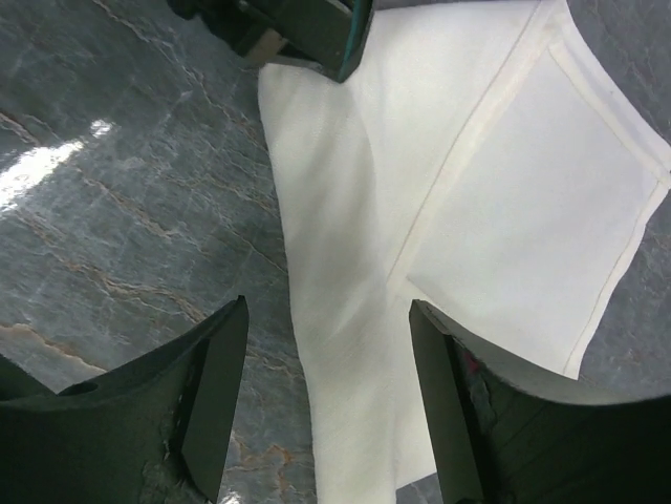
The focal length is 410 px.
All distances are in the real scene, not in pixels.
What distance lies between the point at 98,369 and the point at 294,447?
0.328 ft

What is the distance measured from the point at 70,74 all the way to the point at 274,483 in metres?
0.203

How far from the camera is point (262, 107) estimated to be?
0.177m

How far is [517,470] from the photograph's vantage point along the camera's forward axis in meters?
0.066

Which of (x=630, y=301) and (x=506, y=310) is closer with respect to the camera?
(x=506, y=310)

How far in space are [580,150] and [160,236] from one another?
25.1cm

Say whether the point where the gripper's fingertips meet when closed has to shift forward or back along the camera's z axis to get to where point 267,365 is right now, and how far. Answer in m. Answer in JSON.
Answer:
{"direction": "forward", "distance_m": 0.047}

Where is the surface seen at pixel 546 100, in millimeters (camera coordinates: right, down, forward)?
(127, -91, 242)

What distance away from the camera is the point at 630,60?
265 millimetres

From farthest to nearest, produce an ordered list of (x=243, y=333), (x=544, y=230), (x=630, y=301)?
1. (x=630, y=301)
2. (x=544, y=230)
3. (x=243, y=333)

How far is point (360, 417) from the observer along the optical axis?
0.192m

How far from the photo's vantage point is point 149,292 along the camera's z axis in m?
0.173

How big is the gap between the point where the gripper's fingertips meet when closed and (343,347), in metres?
0.049

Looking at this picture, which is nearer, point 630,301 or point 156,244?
point 156,244

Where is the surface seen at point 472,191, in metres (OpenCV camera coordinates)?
(0.078, -0.034, 0.229)

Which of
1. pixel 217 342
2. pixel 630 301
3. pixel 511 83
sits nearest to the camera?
pixel 217 342

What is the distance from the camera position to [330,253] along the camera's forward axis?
19.0 cm

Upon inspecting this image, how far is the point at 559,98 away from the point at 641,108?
76mm

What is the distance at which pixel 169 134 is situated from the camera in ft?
0.556

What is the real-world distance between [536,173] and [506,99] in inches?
1.90

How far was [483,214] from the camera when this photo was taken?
0.234 meters

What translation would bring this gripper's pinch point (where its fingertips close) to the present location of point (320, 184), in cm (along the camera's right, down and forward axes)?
(-0.4, -5.2, 3.8)

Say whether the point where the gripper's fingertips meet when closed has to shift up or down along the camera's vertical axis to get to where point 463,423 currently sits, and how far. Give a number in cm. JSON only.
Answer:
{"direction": "down", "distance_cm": 1.7}

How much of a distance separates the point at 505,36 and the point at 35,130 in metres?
0.232

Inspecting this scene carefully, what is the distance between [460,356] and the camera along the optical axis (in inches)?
3.69

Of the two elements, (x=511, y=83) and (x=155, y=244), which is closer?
(x=155, y=244)

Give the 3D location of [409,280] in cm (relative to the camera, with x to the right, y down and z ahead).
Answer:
(4.1, 1.5, 22.0)
